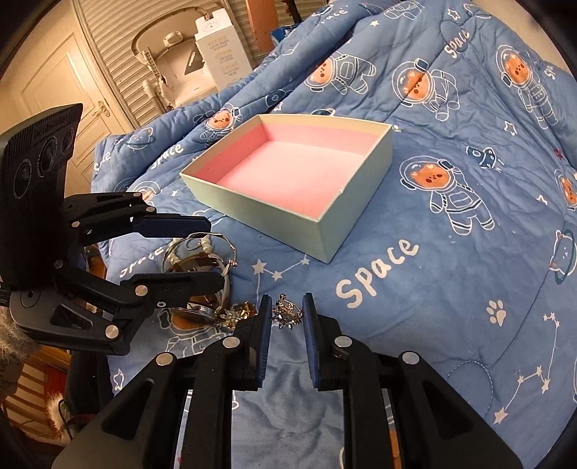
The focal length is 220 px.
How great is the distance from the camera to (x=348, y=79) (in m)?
0.254

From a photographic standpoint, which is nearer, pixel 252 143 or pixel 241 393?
pixel 241 393

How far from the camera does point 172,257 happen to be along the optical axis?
20.9 centimetres

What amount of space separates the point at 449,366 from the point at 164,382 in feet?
0.504

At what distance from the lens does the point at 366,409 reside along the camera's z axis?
1.79 inches

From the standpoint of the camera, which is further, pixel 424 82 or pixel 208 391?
pixel 424 82

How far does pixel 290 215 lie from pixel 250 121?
0.706 feet

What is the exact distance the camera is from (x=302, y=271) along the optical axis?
172 mm

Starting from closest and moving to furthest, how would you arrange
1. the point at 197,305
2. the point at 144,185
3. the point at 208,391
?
the point at 208,391
the point at 197,305
the point at 144,185

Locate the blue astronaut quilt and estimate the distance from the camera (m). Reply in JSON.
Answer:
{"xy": [451, 271], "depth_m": 0.132}

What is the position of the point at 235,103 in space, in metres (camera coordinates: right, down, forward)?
(-0.093, -0.245, 0.326)

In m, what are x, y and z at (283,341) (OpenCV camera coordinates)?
(-0.003, 0.067, 0.141)

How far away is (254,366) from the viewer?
0.070 m

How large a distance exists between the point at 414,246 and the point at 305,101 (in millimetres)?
288

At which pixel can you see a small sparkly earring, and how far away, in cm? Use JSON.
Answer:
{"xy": [287, 313], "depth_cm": 11.8}

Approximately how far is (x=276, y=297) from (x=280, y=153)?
0.203 m

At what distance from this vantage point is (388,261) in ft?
0.507

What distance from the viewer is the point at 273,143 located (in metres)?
0.311

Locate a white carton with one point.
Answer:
(222, 51)

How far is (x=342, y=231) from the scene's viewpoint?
6.53 inches
